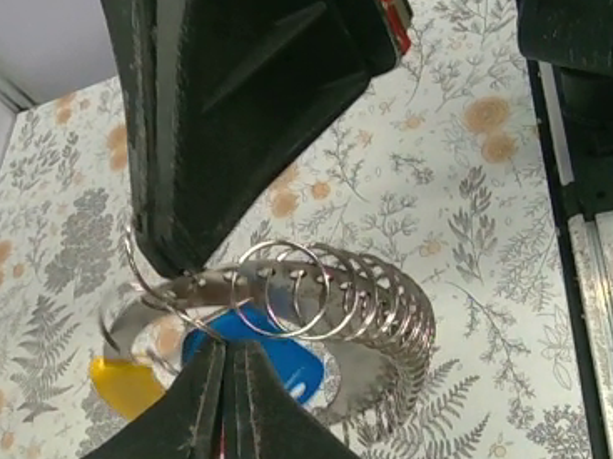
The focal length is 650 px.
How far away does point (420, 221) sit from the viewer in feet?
1.89

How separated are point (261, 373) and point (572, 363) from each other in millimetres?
407

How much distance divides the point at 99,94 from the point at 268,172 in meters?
0.81

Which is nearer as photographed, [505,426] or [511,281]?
[505,426]

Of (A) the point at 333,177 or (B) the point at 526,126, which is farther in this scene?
(A) the point at 333,177

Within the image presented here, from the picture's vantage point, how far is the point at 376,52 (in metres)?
0.18

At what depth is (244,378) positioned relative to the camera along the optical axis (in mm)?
112

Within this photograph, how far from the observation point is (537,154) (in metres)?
0.56

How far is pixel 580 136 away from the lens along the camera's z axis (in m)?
0.54

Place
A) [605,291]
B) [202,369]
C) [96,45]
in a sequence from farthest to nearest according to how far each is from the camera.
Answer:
1. [96,45]
2. [605,291]
3. [202,369]

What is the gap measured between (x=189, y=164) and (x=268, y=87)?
0.04m

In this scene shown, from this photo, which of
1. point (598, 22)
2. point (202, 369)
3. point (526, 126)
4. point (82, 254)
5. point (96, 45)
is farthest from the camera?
point (96, 45)

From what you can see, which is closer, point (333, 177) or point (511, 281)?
point (511, 281)

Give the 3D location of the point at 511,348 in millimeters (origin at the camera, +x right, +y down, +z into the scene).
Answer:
(150, 88, 489)

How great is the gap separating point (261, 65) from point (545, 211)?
0.42 meters

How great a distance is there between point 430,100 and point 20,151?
596 millimetres

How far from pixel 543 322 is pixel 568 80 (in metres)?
0.18

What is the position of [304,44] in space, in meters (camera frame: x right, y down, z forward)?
(-0.001, -0.048, 0.173)

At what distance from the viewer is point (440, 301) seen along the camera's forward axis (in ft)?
1.74

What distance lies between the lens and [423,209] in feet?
1.91

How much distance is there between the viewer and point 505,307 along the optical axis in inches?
19.95

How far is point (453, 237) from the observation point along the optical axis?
0.56 meters

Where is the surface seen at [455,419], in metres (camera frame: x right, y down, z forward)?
(0.107, 0.139, 0.477)
